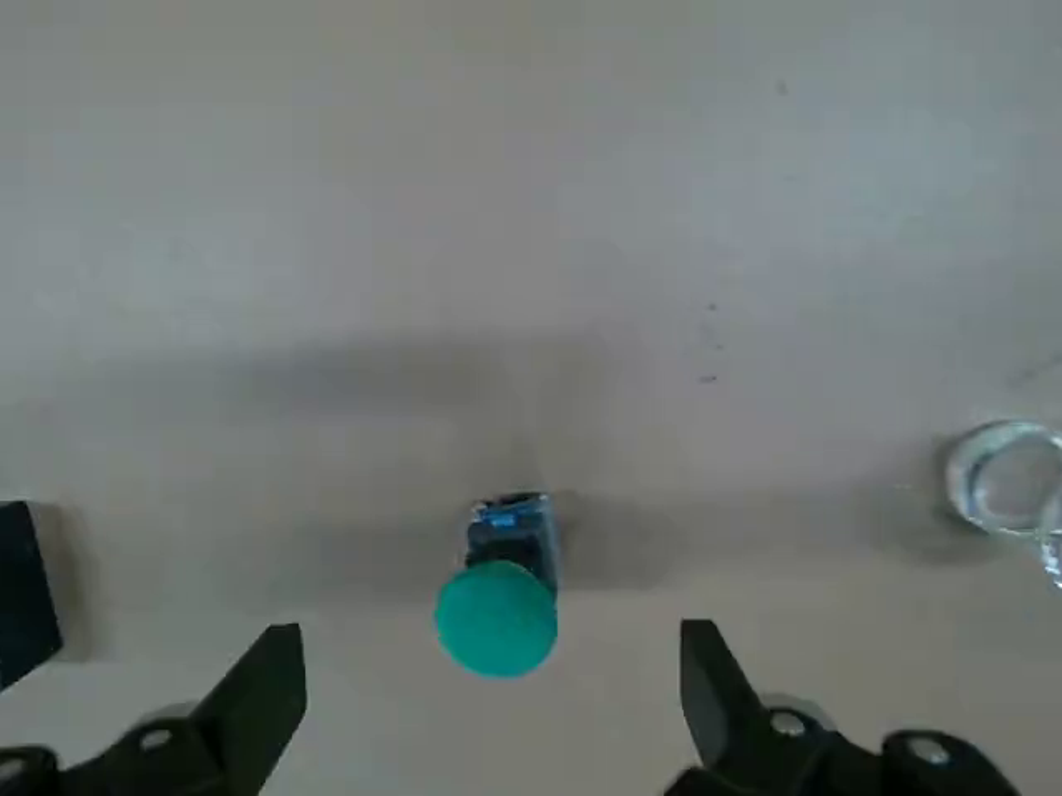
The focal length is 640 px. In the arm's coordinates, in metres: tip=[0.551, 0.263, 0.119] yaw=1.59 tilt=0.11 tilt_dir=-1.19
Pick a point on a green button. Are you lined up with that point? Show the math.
Green button: at (496, 617)
Where the gripper would land: (540, 491)
Gap right in the image ≈ -0.007 m
Gap up in the image ≈ -0.021 m
Image right, in the arm's axes = (cos(yaw), sin(yaw)) = (cos(1.59), sin(1.59)) = (-0.019, 1.000)
Image up, in the arm's axes = (-sin(yaw), cos(yaw)) = (-1.000, -0.019)
Move = gap right · image right + gap up · image up = -0.007 · (-0.019, 1.000) + (-0.021) · (-1.000, -0.019) = (0.021, -0.007) m
New position = tip + move = (0.551, 0.263) + (0.021, -0.007) = (0.572, 0.256) m
Distance to move = √(0.021² + (-0.007)²) = 0.022 m
Lined up (within 0.02 m)? 0.022 ≥ 0.02, so no
